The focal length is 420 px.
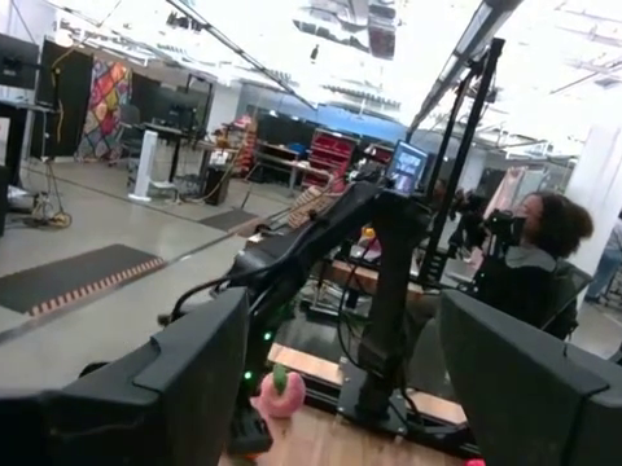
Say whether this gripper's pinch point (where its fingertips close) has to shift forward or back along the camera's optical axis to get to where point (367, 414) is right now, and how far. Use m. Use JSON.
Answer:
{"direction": "forward", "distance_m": 0.620}

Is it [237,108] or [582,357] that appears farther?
[237,108]

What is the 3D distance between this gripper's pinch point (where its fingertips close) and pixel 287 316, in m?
0.410

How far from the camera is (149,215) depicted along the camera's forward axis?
4.895 meters

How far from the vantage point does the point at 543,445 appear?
6.6 cm

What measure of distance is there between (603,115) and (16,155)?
5684 mm

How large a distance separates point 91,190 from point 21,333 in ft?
11.575

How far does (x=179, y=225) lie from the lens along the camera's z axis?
15.715ft

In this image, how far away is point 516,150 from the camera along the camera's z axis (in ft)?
15.753

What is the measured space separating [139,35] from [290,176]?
8.877ft

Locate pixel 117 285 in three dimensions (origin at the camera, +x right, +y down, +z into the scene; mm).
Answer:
(-1383, 375, 2990)

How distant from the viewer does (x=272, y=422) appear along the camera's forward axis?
67.8 centimetres

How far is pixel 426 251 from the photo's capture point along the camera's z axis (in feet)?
6.007

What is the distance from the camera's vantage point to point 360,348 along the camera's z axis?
2.416 ft

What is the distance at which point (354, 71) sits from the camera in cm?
526.0

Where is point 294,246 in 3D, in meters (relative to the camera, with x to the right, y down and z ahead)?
(-0.020, 0.017, 0.519)

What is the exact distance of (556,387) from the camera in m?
0.063

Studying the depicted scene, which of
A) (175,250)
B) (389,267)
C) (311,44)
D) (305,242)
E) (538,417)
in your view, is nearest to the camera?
(538,417)

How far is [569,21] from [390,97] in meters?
2.020

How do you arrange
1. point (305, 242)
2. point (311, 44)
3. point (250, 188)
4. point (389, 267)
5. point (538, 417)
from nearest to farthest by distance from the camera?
point (538, 417) < point (305, 242) < point (389, 267) < point (311, 44) < point (250, 188)

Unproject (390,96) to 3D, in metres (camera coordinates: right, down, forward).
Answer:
(0.997, -1.706, 5.239)

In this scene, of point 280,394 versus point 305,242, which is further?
point 280,394

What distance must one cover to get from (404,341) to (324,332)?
6.890 feet

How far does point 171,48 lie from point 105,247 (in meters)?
3.199

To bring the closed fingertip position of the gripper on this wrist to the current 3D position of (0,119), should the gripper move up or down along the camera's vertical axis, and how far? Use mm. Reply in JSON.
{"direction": "up", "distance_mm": 1028}

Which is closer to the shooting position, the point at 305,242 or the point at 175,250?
the point at 305,242

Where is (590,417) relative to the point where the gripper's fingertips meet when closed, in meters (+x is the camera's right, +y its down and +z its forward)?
(0.028, 0.005, -0.053)
